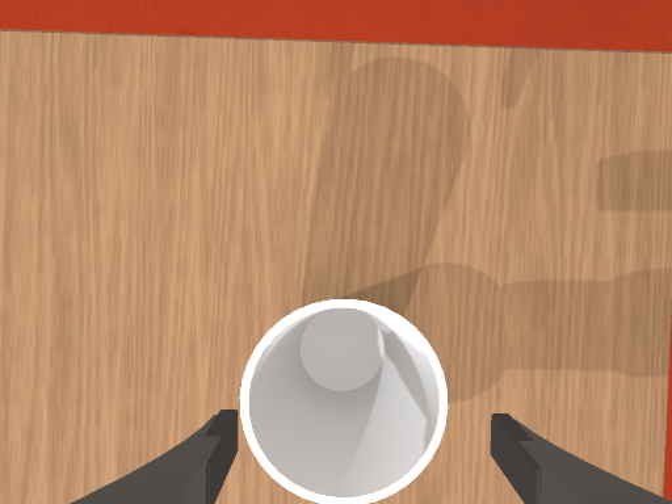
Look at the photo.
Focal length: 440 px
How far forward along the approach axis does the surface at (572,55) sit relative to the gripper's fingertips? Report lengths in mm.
About 104 mm.

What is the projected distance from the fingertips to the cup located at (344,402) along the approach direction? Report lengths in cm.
8 cm ahead.

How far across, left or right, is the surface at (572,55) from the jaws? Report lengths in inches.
It's 5 in right.

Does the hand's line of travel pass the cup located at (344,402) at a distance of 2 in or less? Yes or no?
yes

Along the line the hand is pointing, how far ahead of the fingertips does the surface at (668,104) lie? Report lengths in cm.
Close to 10 cm.

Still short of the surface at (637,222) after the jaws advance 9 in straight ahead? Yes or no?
no

